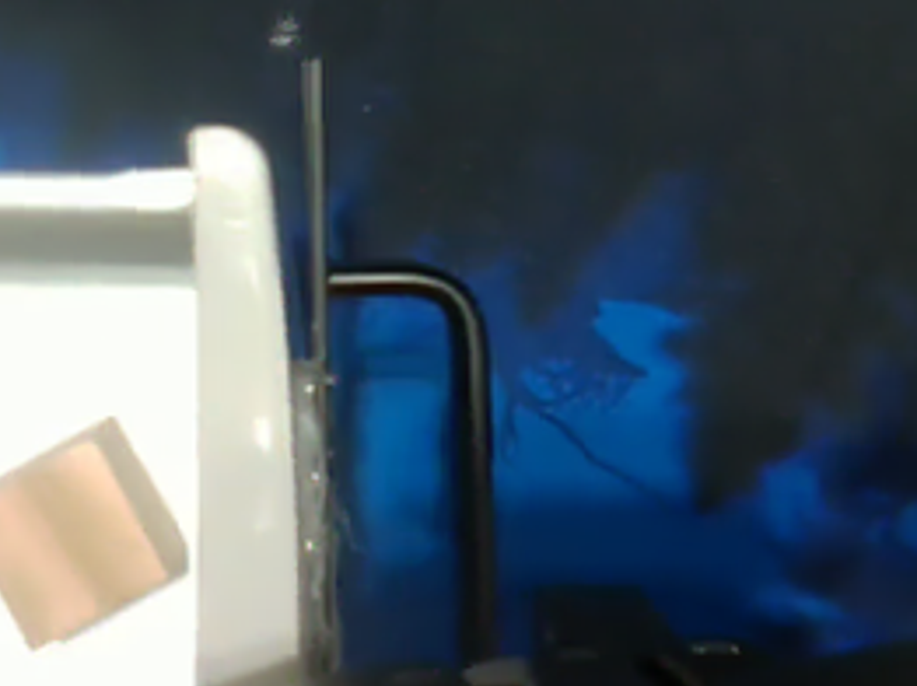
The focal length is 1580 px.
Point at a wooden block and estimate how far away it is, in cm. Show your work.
Position in the image: (68, 526)
Endpoints: (32, 459), (117, 612)
Span in the image = √((117 − 32)² + (612 − 459)²) = 175 px
Real span ≈ 3.2 cm
Distance = focal length × real span / span in the image = 1580 × 3.2 / 175 = 28.9 cm
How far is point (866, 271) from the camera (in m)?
0.413
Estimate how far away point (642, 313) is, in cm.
41.5
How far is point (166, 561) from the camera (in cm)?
29.3
